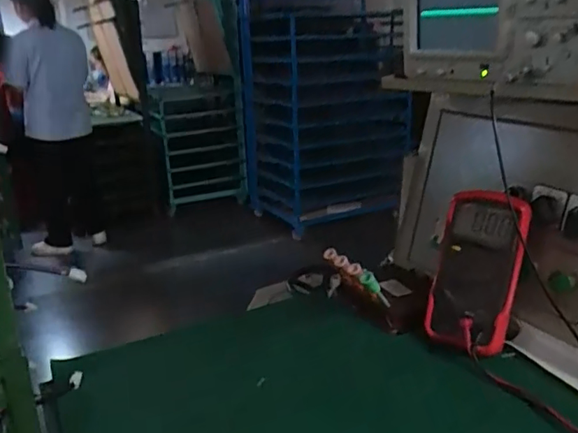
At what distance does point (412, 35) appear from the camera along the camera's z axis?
27.66 inches

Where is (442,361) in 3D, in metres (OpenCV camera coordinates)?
(0.185, 0.176, 0.644)

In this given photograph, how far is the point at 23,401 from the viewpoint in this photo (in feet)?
1.464

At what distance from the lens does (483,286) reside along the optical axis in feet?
2.164

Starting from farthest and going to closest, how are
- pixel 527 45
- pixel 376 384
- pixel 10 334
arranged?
pixel 376 384
pixel 527 45
pixel 10 334

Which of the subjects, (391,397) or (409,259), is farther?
(409,259)

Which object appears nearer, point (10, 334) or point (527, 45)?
point (10, 334)

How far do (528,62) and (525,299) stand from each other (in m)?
0.275

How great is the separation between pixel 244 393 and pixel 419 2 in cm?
53.0

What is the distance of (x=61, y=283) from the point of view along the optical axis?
2.528 metres

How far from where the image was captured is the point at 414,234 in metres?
0.867

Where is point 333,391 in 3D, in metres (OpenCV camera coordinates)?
(0.054, 0.211, 0.641)

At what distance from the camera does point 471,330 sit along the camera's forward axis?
0.642 m

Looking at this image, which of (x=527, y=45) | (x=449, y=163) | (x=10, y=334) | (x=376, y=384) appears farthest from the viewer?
(x=449, y=163)

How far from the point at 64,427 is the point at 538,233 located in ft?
1.949

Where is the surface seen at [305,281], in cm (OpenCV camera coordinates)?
(3.8, 15.4, 126.3)

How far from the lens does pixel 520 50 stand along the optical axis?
1.961 ft

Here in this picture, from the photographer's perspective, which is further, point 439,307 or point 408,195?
point 408,195

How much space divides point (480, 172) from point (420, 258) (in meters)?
0.166

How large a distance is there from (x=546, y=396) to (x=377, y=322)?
220 millimetres

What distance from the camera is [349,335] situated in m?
0.717

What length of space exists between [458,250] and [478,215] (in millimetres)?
51

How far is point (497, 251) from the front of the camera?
65.7 cm
